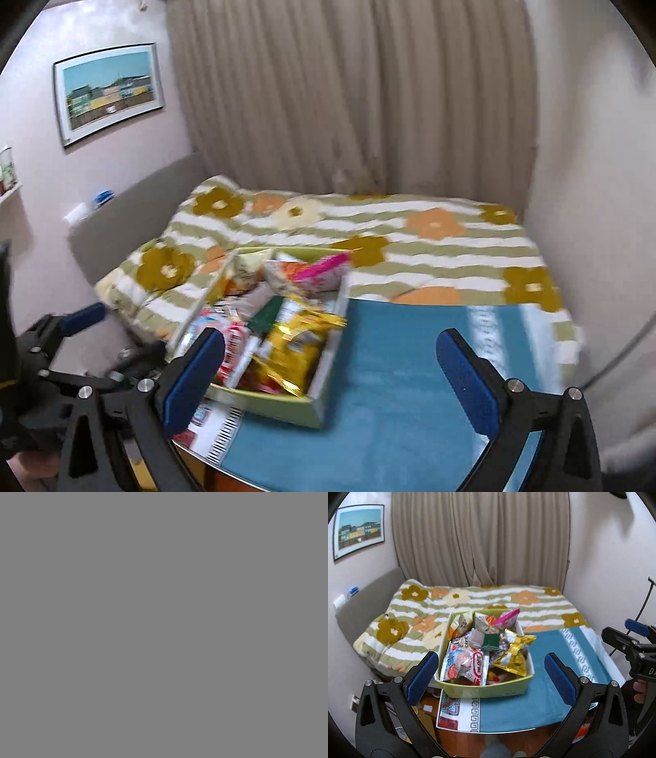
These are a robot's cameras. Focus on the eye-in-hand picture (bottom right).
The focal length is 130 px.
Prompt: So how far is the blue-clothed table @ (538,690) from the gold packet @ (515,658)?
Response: Roughly 19.1 centimetres.

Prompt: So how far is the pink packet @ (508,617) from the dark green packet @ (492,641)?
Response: Roughly 12.2 centimetres.

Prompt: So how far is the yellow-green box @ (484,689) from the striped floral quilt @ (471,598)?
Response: Roughly 102.5 centimetres.

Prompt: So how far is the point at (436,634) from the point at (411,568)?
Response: Roughly 100.8 centimetres.

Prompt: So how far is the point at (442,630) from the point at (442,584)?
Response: Roughly 81.8 centimetres.

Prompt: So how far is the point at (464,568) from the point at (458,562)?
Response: Roughly 10.0 centimetres.

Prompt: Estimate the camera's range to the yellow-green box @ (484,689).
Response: Estimated at 29.2 centimetres.

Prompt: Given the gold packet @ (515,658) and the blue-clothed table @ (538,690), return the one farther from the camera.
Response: It would be the blue-clothed table.

